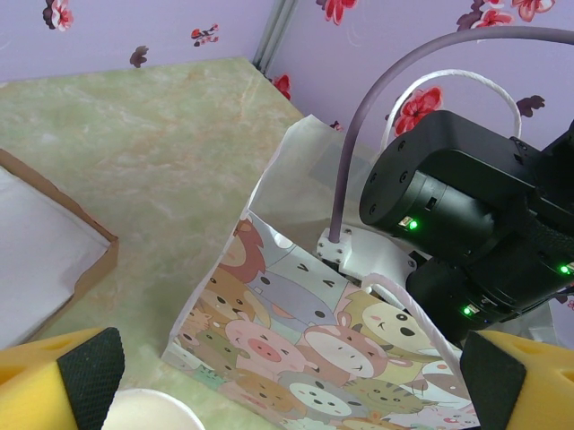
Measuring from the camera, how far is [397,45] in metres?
0.652

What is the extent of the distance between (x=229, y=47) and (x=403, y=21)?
1.157 feet

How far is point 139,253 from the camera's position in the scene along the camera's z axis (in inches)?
16.64

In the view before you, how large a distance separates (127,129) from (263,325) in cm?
42.5

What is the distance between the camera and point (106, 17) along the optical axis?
519 mm

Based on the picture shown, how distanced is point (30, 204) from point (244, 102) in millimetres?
429

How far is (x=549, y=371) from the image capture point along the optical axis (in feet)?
0.233

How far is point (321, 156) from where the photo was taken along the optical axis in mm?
265

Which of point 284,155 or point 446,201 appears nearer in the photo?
point 446,201

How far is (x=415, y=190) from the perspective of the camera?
16.4 cm

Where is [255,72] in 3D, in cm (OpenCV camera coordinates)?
(-7.1, -31.7, 78.1)

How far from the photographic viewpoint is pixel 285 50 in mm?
805

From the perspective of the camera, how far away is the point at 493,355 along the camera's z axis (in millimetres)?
85

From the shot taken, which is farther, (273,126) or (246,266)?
(273,126)

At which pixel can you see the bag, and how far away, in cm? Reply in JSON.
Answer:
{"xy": [287, 331], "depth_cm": 22.3}

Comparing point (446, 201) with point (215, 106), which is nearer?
point (446, 201)

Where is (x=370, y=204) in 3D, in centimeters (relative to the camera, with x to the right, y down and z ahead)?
(4.6, -0.6, 19.4)

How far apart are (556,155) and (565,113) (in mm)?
477
